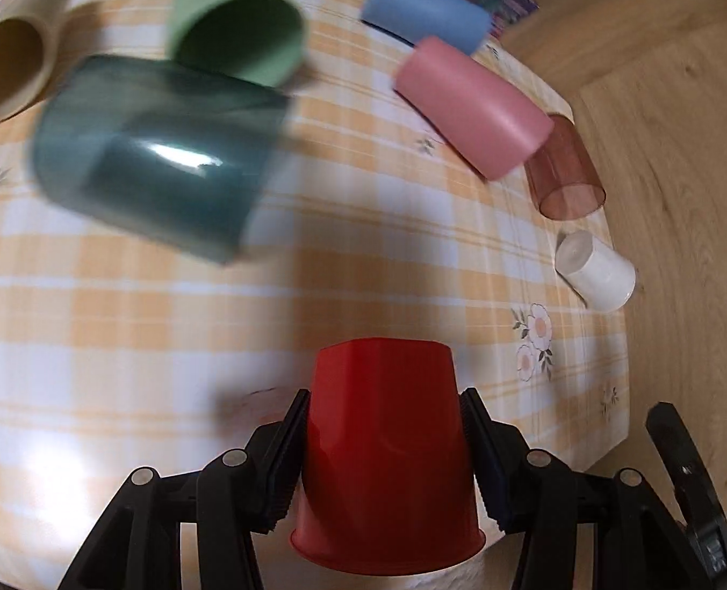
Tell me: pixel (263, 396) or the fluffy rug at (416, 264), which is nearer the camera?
The camera can't see the fluffy rug from here.
Can you see a red cup? Return a boolean.
True
